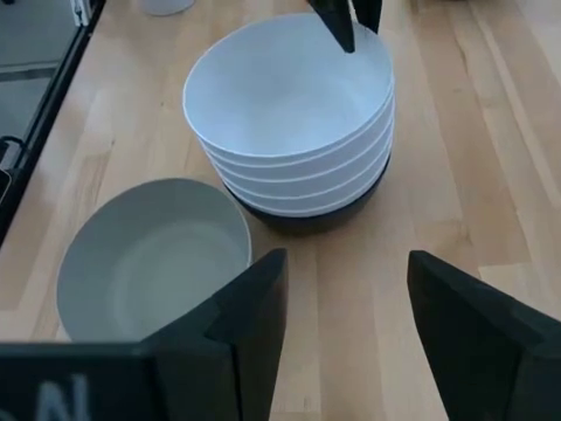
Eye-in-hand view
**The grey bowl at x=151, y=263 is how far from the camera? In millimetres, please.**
362mm

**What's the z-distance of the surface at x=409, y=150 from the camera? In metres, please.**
0.385m

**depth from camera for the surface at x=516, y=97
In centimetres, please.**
39.9cm

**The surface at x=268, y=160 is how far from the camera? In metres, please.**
0.251m

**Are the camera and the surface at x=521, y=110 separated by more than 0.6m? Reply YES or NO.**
NO

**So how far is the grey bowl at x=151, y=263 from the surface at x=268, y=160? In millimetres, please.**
178mm

